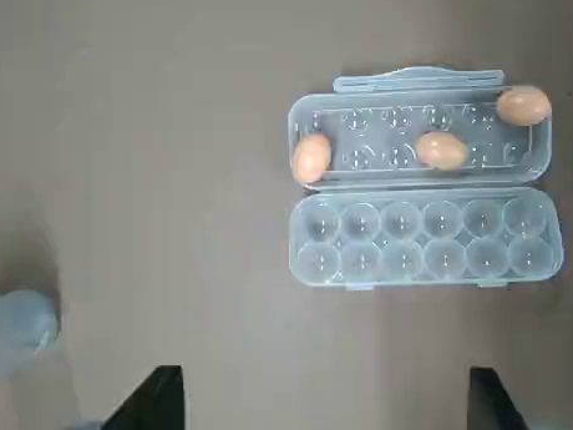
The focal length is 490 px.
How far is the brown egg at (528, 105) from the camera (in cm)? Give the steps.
Actual size ~ 5.6 cm
Endpoints: (497, 105), (551, 105)
Size in pixels = 551 - 497 = 54 px
Distance = focal length * actual size / size in pixels = 490 * 5.6 / 54 = 50.8 cm
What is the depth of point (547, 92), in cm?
56.4
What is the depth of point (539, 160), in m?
0.567
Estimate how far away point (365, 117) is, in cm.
57.9
